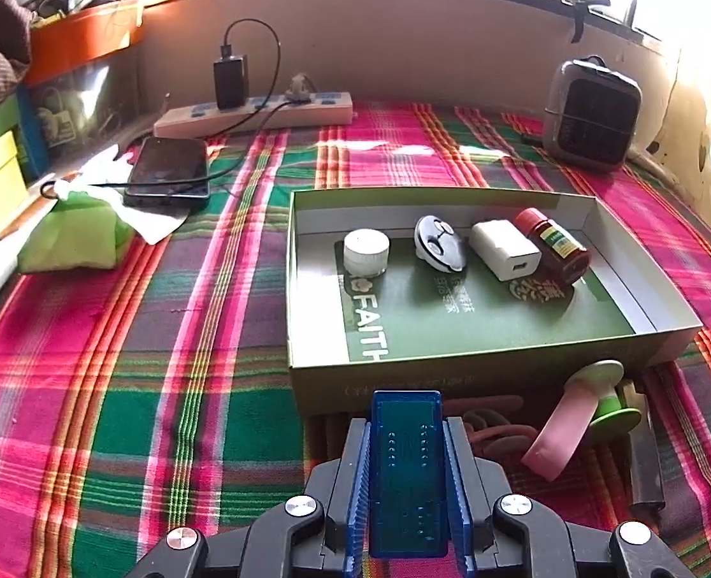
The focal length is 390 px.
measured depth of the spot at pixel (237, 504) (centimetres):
13.9
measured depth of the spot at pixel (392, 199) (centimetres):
26.1
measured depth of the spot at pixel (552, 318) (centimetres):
21.6
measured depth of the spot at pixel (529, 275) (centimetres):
24.4
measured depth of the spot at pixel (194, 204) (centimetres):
29.7
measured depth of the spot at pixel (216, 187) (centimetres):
33.0
